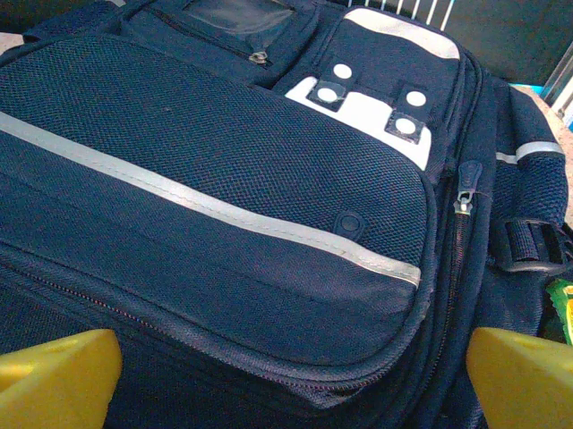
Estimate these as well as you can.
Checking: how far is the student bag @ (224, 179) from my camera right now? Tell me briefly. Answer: Maybe 16.0 cm.
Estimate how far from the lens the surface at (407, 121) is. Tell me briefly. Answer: 25.0 cm from the camera.
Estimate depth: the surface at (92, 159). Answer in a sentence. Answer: It's about 15.5 cm away.
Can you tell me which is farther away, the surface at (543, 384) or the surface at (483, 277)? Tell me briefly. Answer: Looks like the surface at (483, 277).
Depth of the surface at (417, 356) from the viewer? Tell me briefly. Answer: 15.7 cm, roughly.
